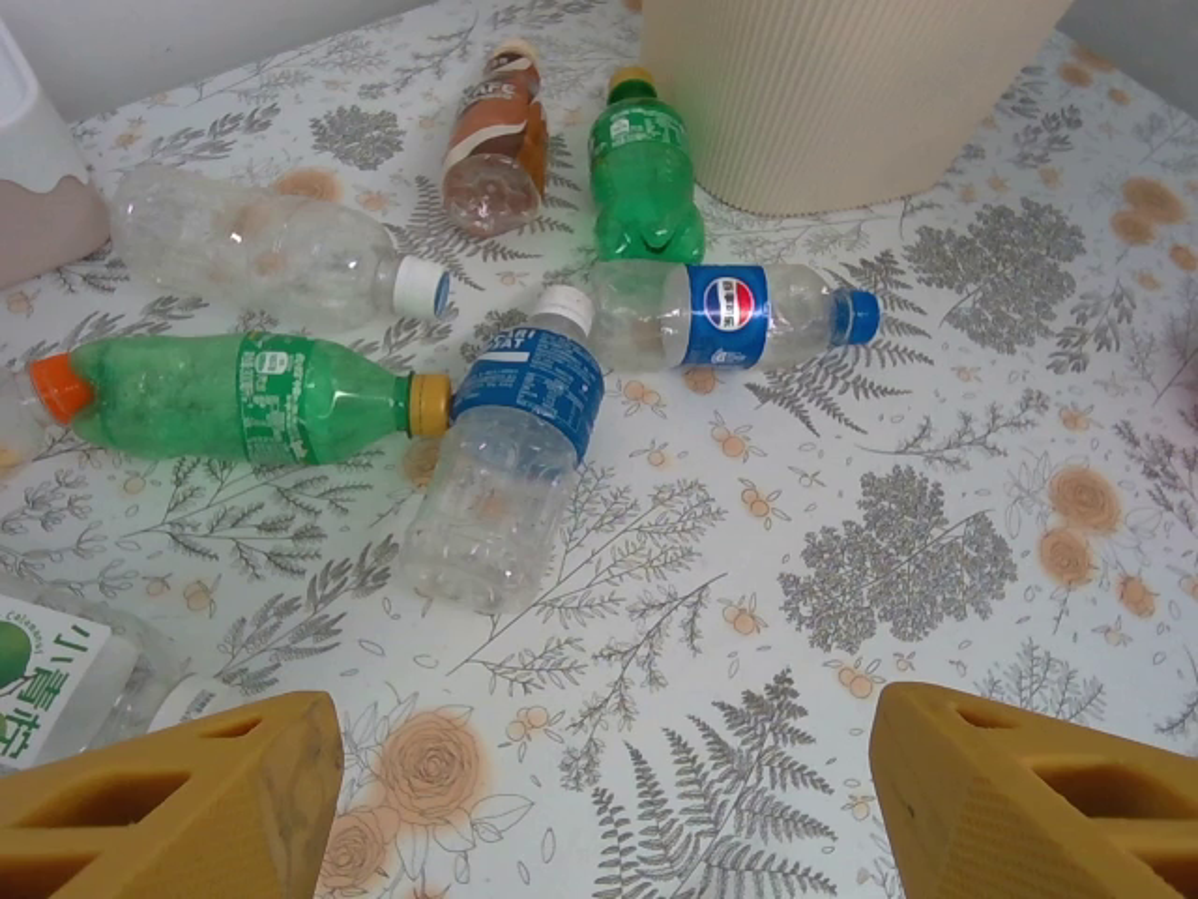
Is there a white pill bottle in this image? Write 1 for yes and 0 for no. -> 0
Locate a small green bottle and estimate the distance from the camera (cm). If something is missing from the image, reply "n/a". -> 641,169, 40.6 cm
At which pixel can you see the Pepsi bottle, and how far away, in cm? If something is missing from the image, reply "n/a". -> 721,317, 36.9 cm
